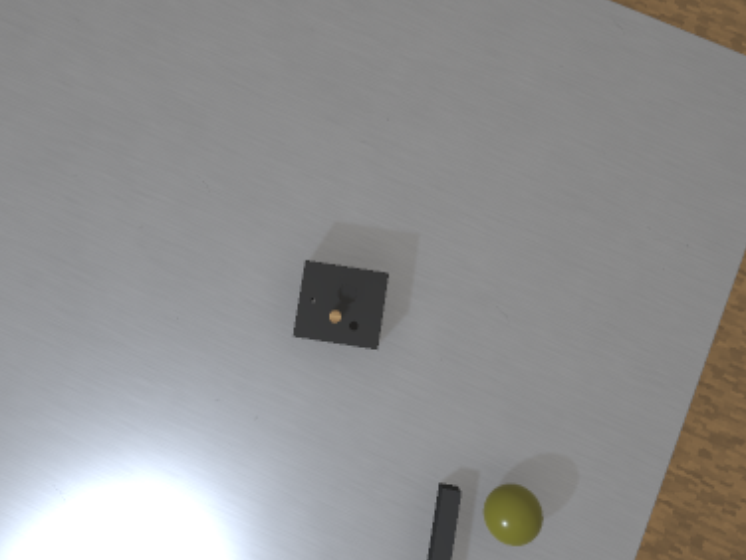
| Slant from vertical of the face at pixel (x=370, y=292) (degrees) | 90° |
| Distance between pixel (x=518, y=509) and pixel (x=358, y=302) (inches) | 9.7 inches |
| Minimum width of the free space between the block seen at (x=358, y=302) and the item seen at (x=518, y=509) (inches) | 7.0 inches |
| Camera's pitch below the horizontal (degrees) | 85° |
